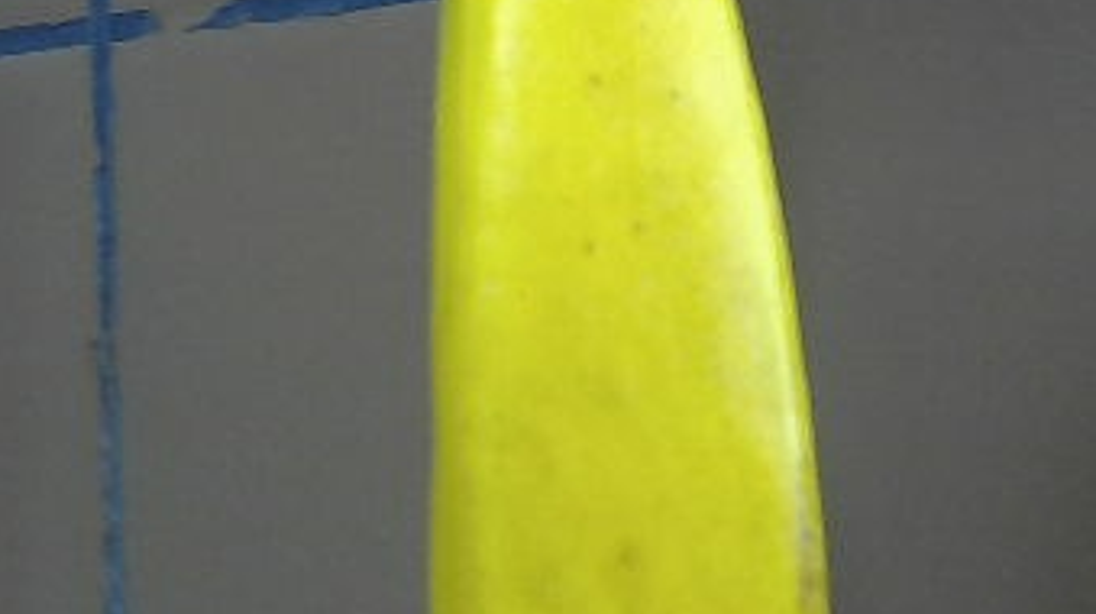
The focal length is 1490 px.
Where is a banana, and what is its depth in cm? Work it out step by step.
Location: (632, 576)
Edges: (435, 334), (797, 322)
Span in pixels = √((797 - 435)² + (334 - 322)²) = 362 px
Real span ≈ 3.1 cm
Depth = focal length · real span / span in pixels = 1490 · 3.1 / 362 = 12.8 cm
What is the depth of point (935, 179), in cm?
38.0
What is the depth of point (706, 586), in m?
0.117
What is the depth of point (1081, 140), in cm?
36.3
